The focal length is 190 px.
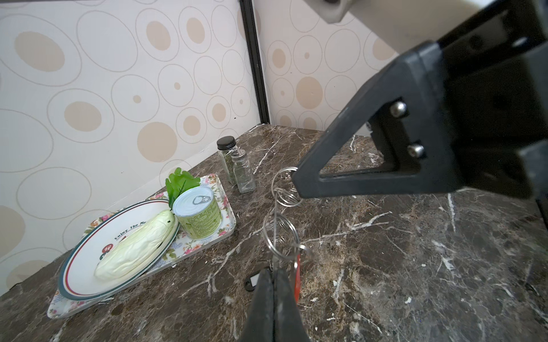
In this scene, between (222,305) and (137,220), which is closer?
(222,305)

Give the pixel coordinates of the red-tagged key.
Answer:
[297, 276]

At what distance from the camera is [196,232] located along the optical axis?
0.345 metres

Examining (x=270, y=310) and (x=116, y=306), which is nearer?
(x=270, y=310)

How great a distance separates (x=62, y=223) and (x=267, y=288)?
0.563m

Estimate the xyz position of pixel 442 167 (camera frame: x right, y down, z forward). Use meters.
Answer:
(0.081, -0.002, 0.091)

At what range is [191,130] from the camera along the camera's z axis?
1.994 ft

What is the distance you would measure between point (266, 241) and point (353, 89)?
0.510 m

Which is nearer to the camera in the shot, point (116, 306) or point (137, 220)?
point (116, 306)

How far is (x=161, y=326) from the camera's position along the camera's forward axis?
0.257 metres

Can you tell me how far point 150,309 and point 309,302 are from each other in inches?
8.94

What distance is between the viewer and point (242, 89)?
73.2 cm

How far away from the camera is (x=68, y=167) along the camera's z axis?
40.4cm

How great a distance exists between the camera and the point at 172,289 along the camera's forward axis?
29.5 centimetres

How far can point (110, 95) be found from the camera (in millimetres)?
433

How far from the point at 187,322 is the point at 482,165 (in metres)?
0.328

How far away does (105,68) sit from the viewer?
416 mm

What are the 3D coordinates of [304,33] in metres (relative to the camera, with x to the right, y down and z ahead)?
(0.104, -0.400, 0.594)
